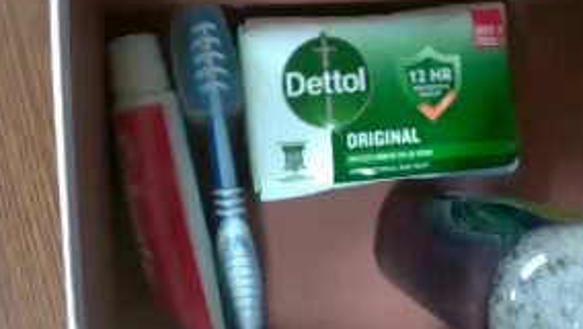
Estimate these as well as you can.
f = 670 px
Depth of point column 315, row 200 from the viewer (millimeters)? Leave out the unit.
236

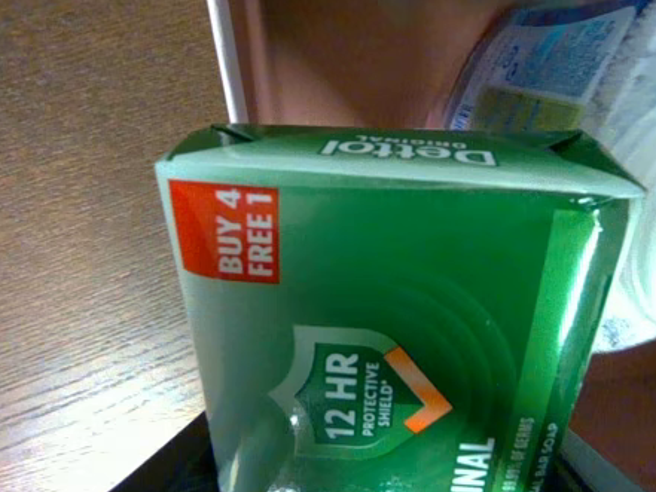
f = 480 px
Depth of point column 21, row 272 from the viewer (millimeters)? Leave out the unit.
210

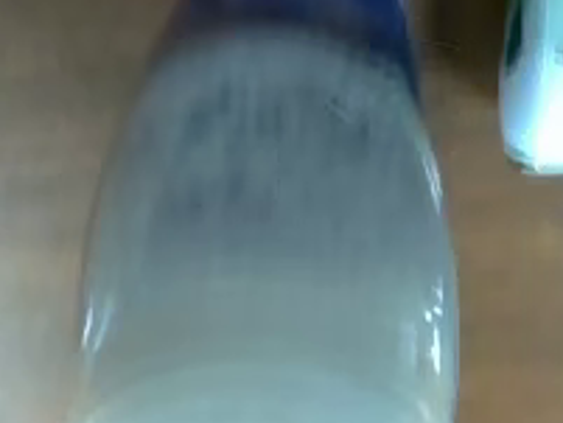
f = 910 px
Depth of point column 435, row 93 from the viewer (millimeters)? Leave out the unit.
204

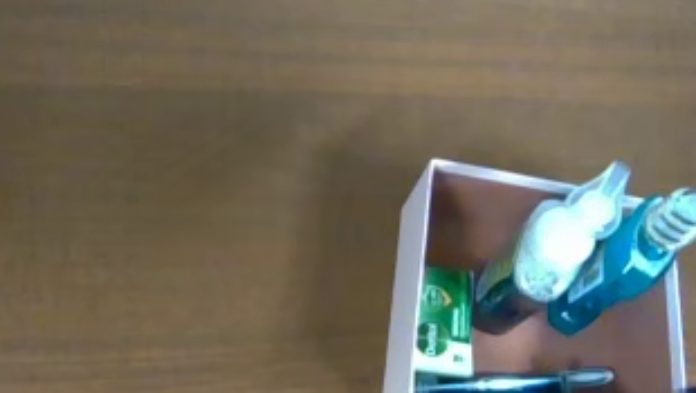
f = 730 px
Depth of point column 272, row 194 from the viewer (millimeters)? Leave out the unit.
626

